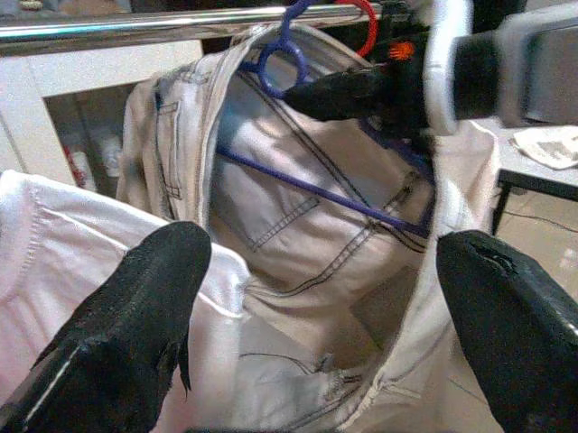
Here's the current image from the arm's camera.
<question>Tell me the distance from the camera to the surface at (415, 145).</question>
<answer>252 mm</answer>
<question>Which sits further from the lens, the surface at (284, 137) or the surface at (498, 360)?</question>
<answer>the surface at (284, 137)</answer>
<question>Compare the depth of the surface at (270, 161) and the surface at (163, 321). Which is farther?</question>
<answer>the surface at (270, 161)</answer>
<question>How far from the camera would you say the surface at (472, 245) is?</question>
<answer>87 mm</answer>
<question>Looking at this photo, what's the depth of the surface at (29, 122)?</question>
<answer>638 mm</answer>
